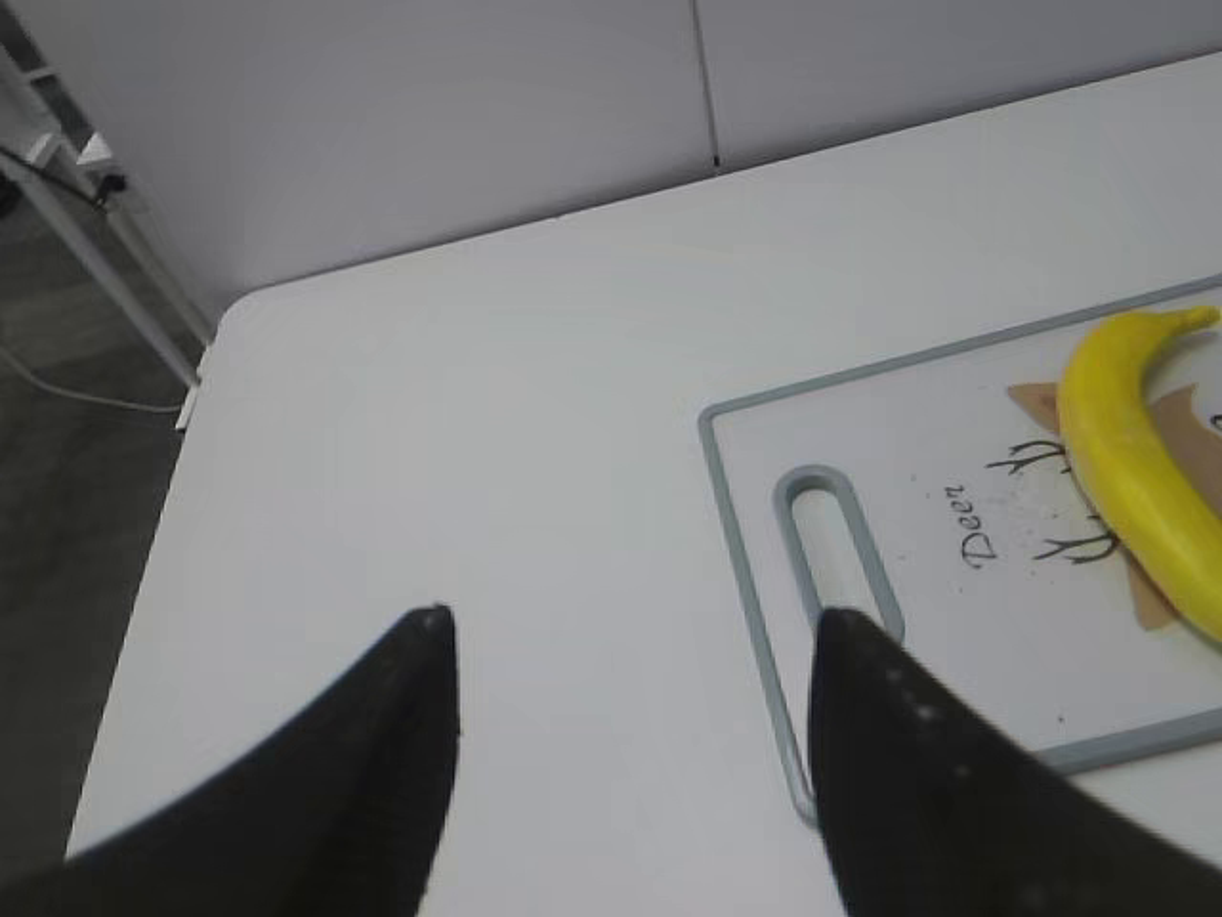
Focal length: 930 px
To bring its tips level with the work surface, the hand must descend 28.4 centimetres.
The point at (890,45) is 5.8 centimetres above the work surface.
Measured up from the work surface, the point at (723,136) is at 2.6 centimetres.
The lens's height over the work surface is 39.4 centimetres.
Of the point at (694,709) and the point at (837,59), the point at (694,709) is lower.
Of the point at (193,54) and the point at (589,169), the point at (589,169) is lower.
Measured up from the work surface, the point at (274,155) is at 9.8 centimetres.
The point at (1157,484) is 4.0 centimetres above the work surface.
